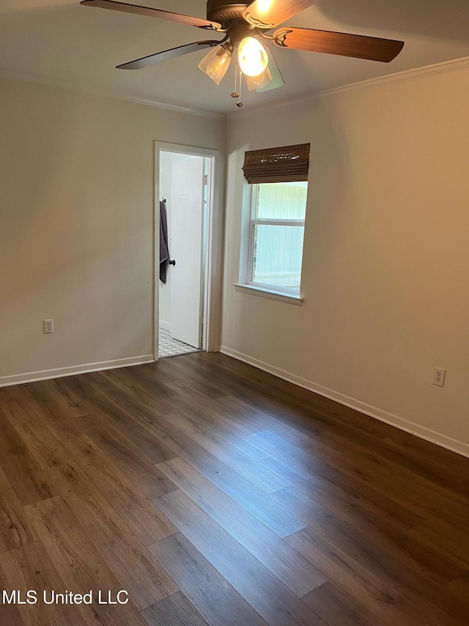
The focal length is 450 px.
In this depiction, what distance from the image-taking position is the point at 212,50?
1.85m

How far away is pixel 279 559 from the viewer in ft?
6.19

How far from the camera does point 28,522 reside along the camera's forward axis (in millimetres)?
2041

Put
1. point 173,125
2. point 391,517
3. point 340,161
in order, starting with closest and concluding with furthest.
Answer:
point 391,517 < point 340,161 < point 173,125

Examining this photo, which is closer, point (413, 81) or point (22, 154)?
point (413, 81)

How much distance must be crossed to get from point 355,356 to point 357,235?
2.97 ft

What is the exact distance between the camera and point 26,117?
3375mm

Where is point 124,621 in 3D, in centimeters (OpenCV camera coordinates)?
(-38, 107, 157)

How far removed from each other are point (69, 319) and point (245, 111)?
2.45m

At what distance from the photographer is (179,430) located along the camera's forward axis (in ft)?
9.82

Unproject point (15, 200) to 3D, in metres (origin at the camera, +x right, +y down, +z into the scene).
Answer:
(-1.66, -0.85, 3.42)

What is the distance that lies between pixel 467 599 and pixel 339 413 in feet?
5.49

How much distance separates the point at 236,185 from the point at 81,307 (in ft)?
6.09

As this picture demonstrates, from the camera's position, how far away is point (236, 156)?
14.2ft

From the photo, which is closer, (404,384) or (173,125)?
(404,384)

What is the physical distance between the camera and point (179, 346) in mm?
4984

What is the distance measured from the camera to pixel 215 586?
1.73 m

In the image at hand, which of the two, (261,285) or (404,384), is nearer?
(404,384)

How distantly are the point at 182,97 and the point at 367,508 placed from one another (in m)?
3.32

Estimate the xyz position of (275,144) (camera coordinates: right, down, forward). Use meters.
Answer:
(0.35, -1.46, 3.91)

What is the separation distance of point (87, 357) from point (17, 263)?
101cm

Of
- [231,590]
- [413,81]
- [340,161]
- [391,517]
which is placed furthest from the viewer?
[340,161]

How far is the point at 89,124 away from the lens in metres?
3.65
